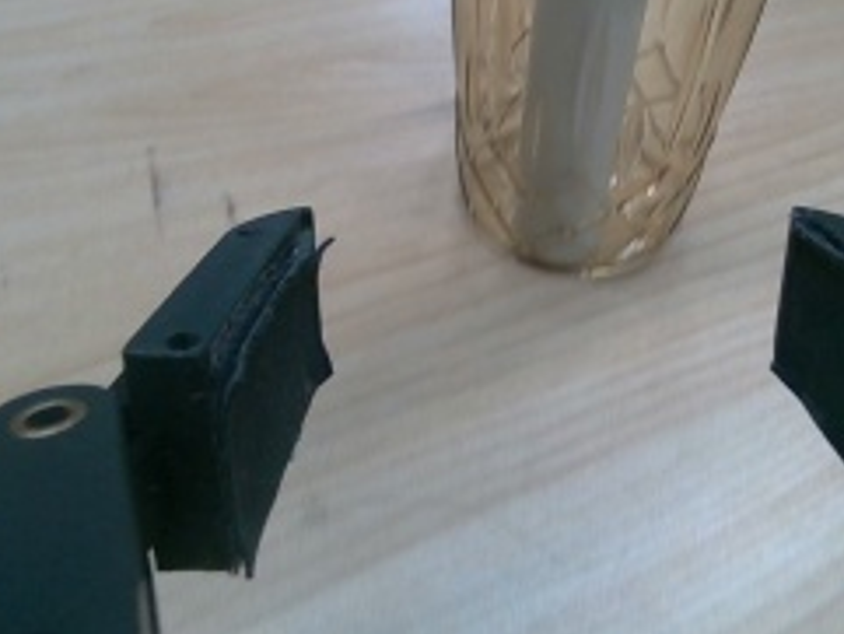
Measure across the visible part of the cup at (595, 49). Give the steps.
Actual size ≈ 6.9 cm
Opposite edges: (455, 43), (742, 57)
Size in pixels = √((742 − 455)² + (57 − 43)²) = 287 px
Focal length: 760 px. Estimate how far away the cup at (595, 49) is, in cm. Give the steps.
Distance from the camera = focal length × actual size / size in pixels = 760 × 6.9 / 287 = 18.3 cm
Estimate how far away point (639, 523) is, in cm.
16.9
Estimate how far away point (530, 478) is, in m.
0.176
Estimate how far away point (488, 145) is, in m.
0.204
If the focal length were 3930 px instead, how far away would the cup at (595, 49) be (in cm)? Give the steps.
Distance from the camera = focal length × actual size / size in pixels = 3930 × 6.9 / 287 = 94.5 cm
